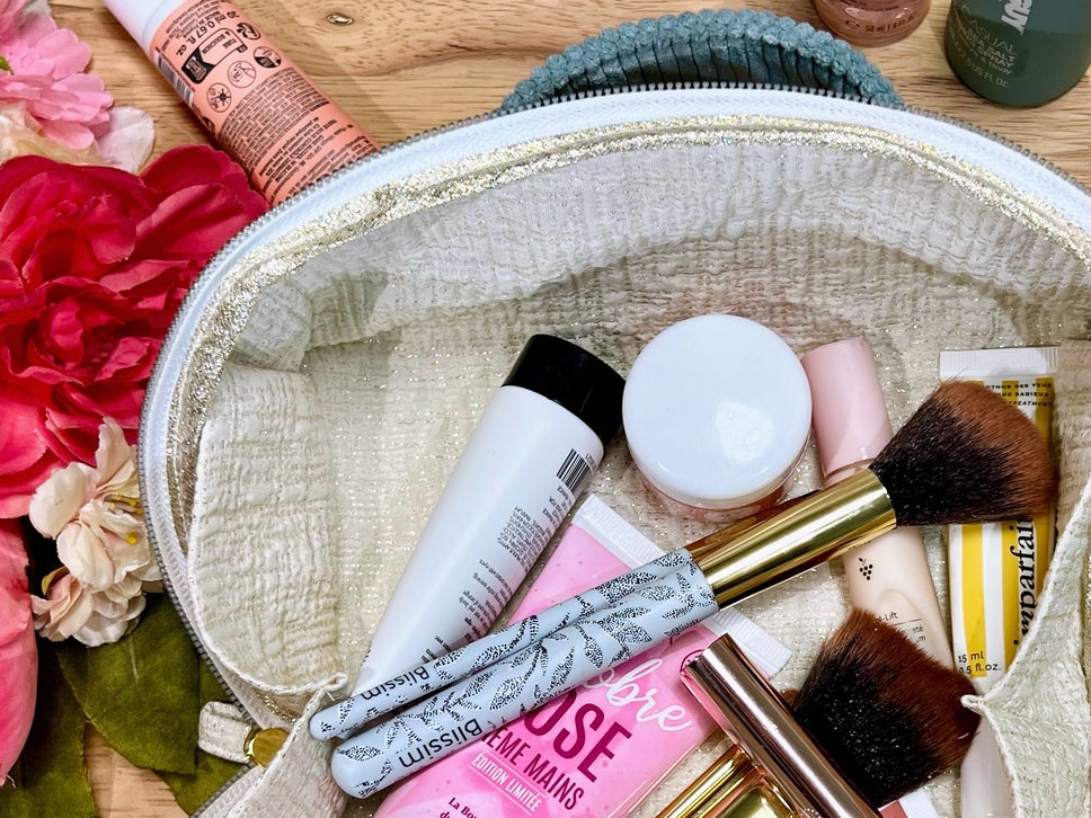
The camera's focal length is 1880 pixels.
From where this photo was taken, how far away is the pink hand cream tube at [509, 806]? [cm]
The pink hand cream tube at [509, 806] sits 36.7 centimeters from the camera.

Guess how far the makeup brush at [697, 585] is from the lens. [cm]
The image puts the makeup brush at [697, 585] at a depth of 36.7 centimeters.

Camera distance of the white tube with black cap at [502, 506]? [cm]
The depth at the white tube with black cap at [502, 506] is 37.6 centimeters.

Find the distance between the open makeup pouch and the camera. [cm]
From the lens, the open makeup pouch is about 37.0 centimeters away.

